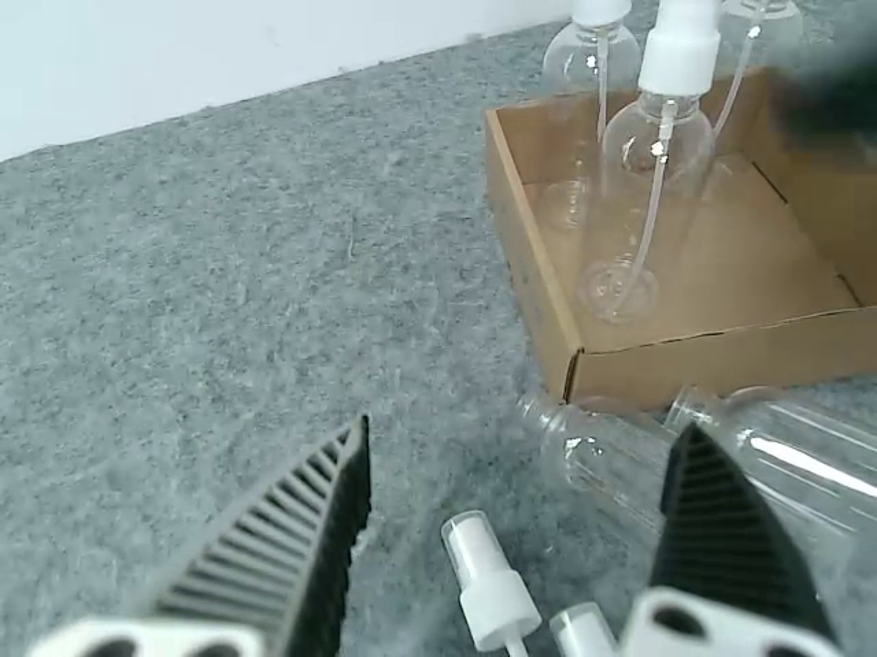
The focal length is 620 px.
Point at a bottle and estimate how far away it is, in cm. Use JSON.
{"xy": [659, 144], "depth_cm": 21.4}
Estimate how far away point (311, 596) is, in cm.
8.2
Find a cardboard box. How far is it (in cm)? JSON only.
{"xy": [774, 301], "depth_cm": 28.1}
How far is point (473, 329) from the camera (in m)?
0.285
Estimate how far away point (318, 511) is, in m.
0.094
